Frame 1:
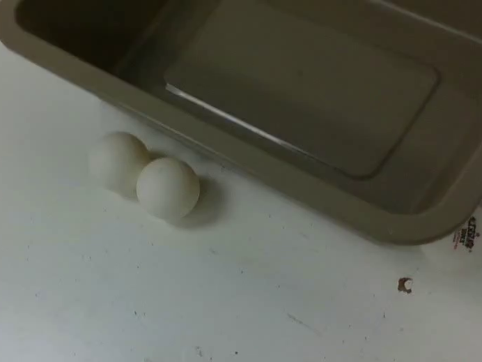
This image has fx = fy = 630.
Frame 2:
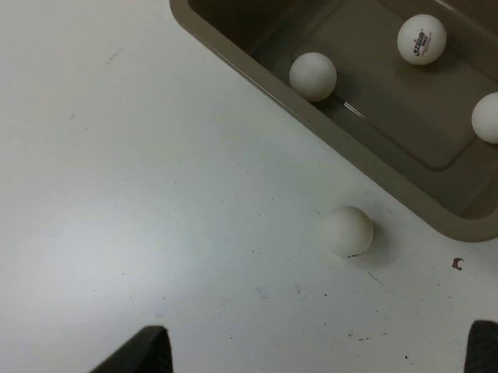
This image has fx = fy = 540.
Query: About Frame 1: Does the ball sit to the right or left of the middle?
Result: left
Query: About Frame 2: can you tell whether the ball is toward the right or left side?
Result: right
